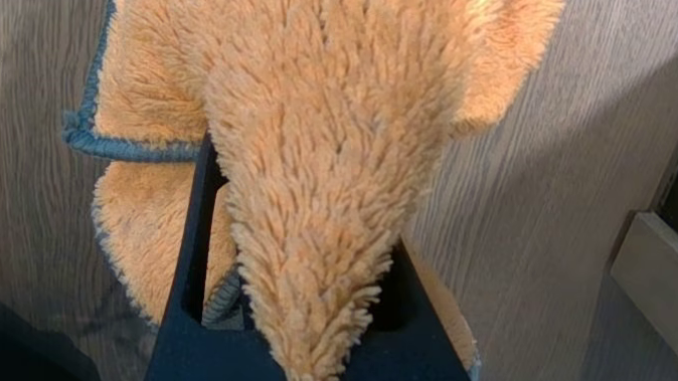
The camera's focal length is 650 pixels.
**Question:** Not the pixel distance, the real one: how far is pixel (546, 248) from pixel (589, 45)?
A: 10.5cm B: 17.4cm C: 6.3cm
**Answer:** B

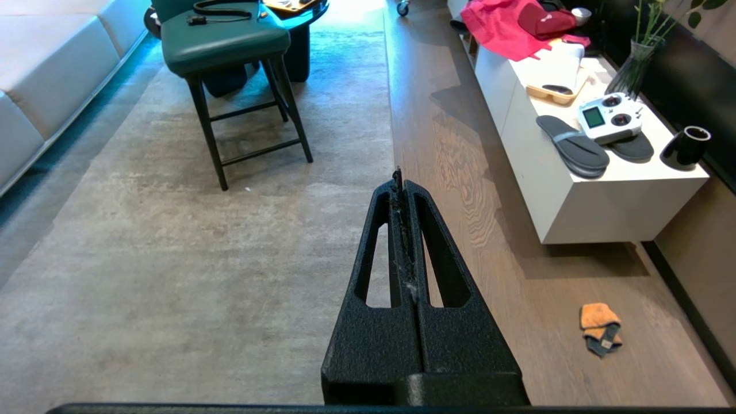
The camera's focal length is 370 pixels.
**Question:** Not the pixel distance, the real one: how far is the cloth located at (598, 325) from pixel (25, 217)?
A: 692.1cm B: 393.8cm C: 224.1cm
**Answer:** C

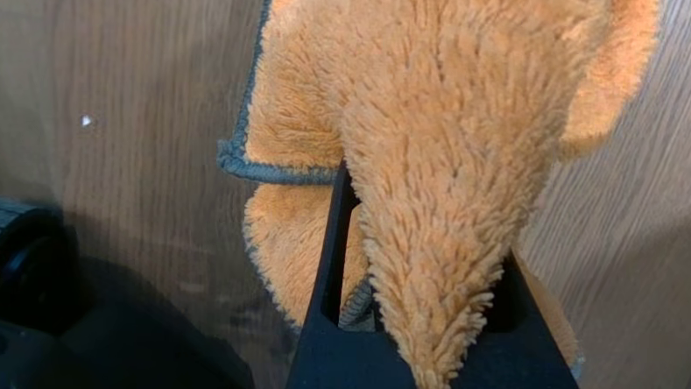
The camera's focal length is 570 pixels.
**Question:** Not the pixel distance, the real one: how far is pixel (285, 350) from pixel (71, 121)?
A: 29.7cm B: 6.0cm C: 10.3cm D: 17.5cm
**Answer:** A

